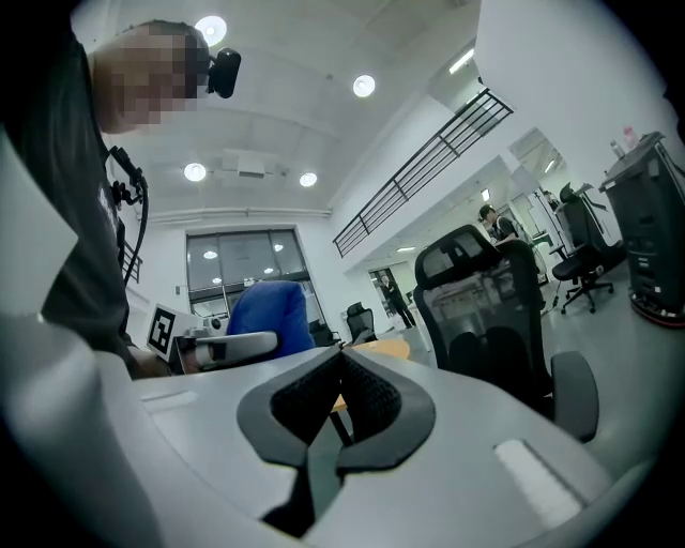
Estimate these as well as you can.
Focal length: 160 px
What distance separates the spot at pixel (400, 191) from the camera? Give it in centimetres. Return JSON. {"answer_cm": 369}
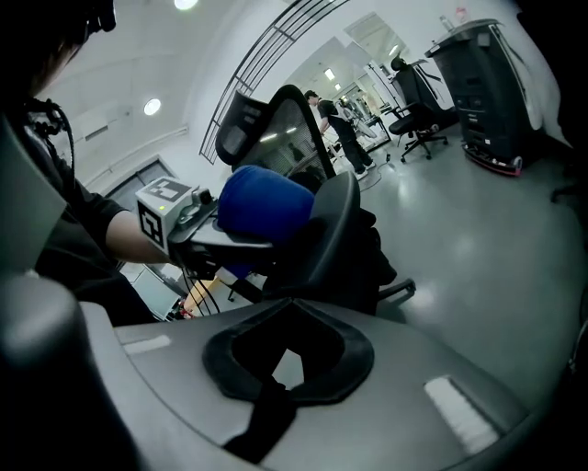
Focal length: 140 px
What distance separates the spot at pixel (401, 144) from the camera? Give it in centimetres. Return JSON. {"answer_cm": 176}
